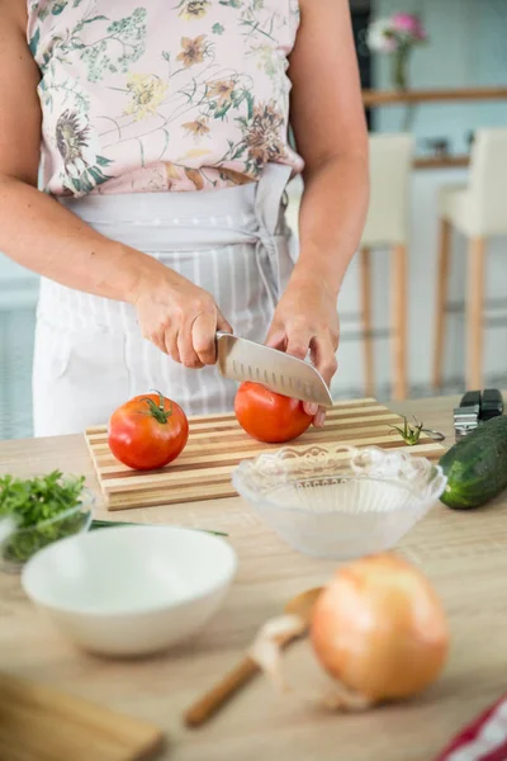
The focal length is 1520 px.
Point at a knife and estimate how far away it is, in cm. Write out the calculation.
Location: (270, 369)
Edge pixels: (217, 346), (331, 396)
Size in the image = √((331 − 217)² + (396 − 346)²) = 124 px
Real size ≈ 12.4 cm
Distance = focal length × real size / size in the image = 1520 × 12.4 / 124 = 152.0 cm
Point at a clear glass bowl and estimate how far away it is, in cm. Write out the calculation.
Location: (340, 496)
Edge pixels: (236, 488), (436, 499)
Size in the image = √((436 − 236)² + (499 − 488)²) = 200 px
Real size ≈ 17.3 cm
Distance = focal length × real size / size in the image = 1520 × 17.3 / 200 = 131.5 cm
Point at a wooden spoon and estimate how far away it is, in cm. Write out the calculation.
Location: (246, 666)
Edge pixels: (188, 726), (321, 587)
Size in the image = √((321 − 188)² + (726 − 587)²) = 192 px
Real size ≈ 13.1 cm
Distance = focal length × real size / size in the image = 1520 × 13.1 / 192 = 103.7 cm
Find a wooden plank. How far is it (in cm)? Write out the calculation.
Location: (233, 449)
Edge pixels: (99, 482), (439, 444)
Size in the image = √((439 − 99)² + (482 − 444)²) = 342 px
Real size ≈ 34.3 cm
Distance = focal length × real size / size in the image = 1520 × 34.3 / 342 = 152.4 cm
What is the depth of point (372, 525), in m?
1.21
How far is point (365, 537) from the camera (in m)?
1.22
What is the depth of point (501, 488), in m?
1.38
